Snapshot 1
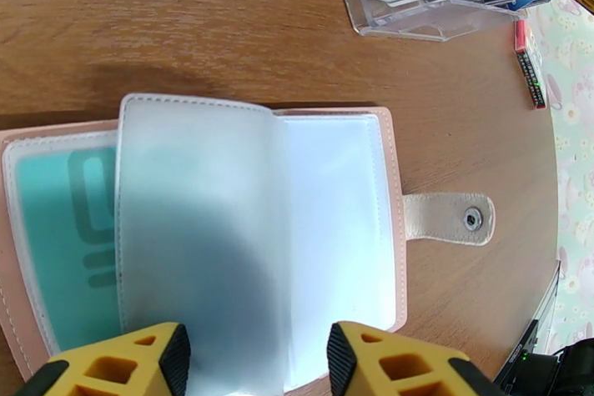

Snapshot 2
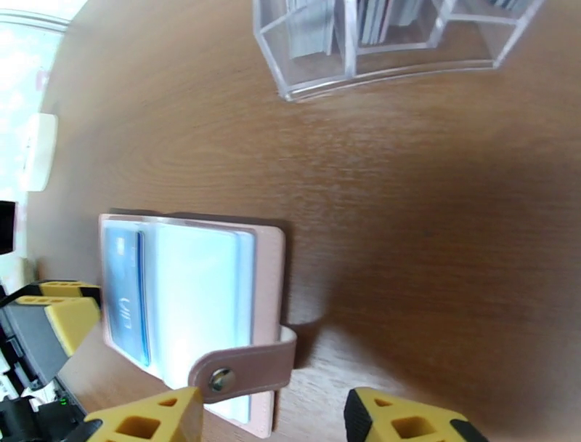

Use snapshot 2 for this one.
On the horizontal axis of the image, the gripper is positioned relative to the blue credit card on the right.
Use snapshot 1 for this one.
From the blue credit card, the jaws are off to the right as seen in the photo.
